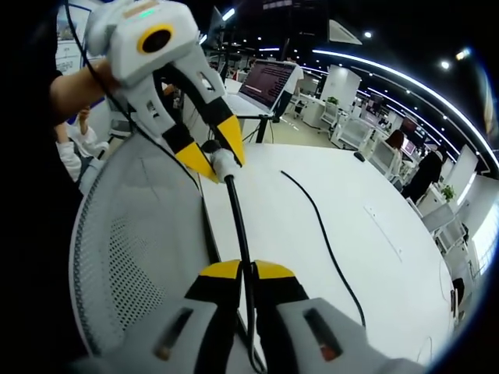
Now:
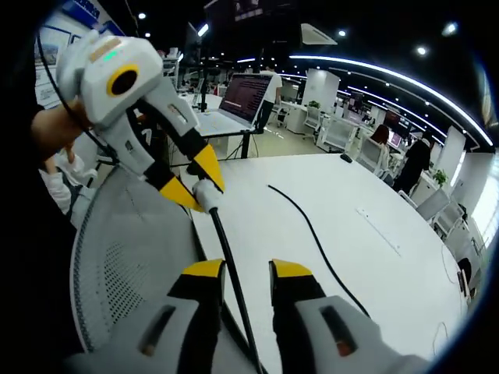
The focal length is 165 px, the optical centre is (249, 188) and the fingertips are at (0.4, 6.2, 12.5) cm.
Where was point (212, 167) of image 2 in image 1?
[234, 138]
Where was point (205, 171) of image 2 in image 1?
[226, 140]
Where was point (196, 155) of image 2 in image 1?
[220, 124]
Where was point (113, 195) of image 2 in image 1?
[126, 162]
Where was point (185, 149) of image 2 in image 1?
[208, 118]
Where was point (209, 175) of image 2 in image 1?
[230, 145]
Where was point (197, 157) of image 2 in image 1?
[220, 125]
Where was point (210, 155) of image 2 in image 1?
[233, 125]
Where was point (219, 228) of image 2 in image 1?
[233, 196]
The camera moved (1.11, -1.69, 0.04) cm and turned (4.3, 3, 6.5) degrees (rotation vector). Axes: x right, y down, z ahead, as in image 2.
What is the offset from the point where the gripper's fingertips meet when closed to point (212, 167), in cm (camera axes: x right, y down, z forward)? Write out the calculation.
Same point in image 1: (234, 138)
Lens distortion: too large to triangulate
Depth by eye ~ 14.6 cm
Right of the camera = (x - centre x) * depth / focal length = (212 - 249) * 14.6 / 165 = -3.3 cm
Down from the camera = (y - centre y) * depth / focal length = (167 - 188) * 14.6 / 165 = -1.9 cm
Offset = (right, down, depth) - fingertips = (-3.3, -1.9, 14.6) - (0.4, 6.2, 12.5) = (-3.7, -8.1, 2.1) cm
Between the fingers? no
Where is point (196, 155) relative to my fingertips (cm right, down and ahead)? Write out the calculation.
Same point in image 1: (220, 124)
Lens distortion: too large to triangulate
Depth by eye ~ 13.7 cm
Right of the camera ~ -4.6 cm
Down from the camera ~ -2.9 cm
Offset = (right, down, depth) - fingertips = (-4.6, -2.9, 13.7) - (0.4, 6.2, 12.5) = (-5.0, -9.1, 1.2) cm
Between the fingers? no
